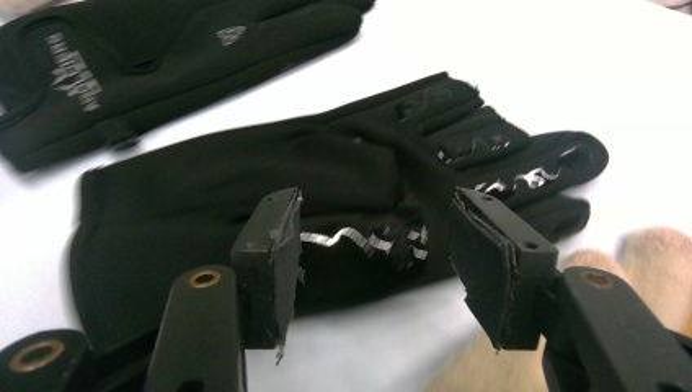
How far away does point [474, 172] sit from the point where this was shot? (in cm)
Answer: 14.9 cm
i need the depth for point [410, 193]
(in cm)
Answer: 14.5 cm
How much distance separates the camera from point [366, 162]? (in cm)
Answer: 15.1 cm
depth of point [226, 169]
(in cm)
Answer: 14.8 cm
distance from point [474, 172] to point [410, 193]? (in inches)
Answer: 1.2 in
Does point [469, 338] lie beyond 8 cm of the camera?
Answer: yes
